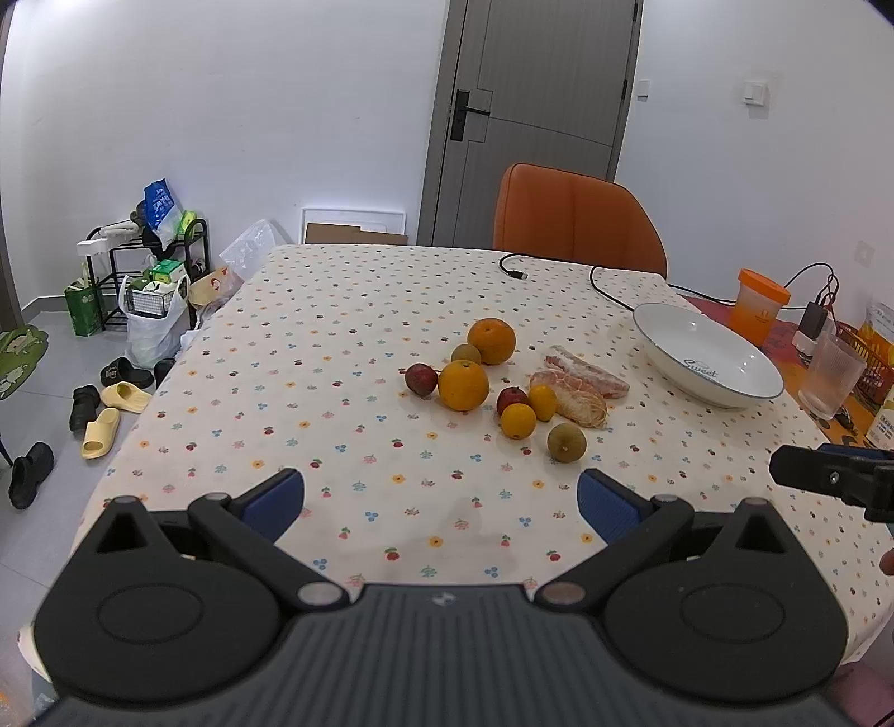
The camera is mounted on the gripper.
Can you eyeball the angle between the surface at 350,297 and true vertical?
90°.
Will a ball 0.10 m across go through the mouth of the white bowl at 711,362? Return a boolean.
True
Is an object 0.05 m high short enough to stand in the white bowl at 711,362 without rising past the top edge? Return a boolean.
False
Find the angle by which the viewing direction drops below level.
32°.
